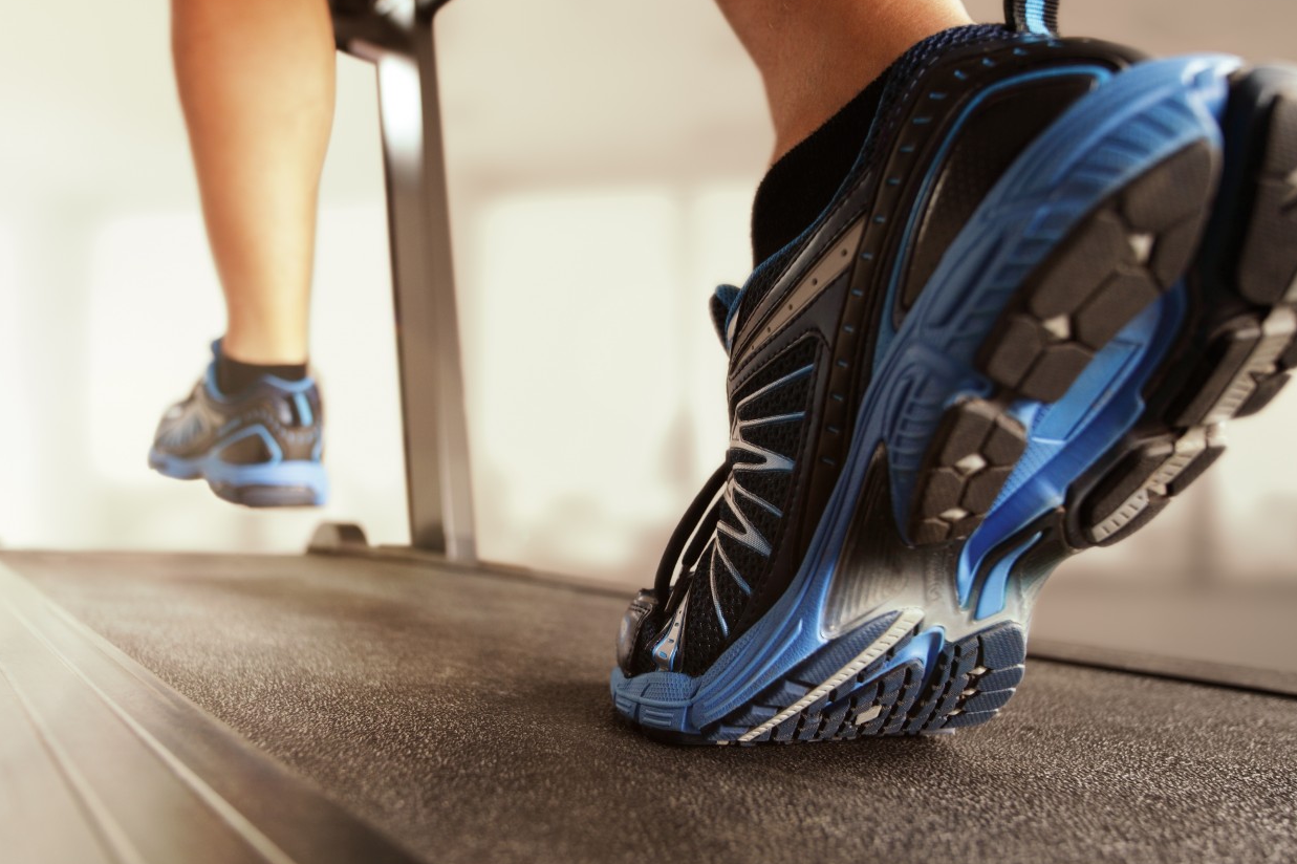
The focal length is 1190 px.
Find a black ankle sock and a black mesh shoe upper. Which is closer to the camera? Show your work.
Black ankle sock: at (811, 173), depth ≈ 44.6 cm
Black mesh shoe upper: at (843, 317), depth ≈ 39.4 cm
Depths: 39.4 < 44.6
Closer: black mesh shoe upper
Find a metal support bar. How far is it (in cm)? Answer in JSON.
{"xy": [426, 300], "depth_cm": 166.6}
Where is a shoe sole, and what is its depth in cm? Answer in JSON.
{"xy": [1060, 403], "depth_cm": 35.4}
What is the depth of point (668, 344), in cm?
211.5
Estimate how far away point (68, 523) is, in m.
2.109
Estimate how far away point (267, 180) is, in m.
0.812
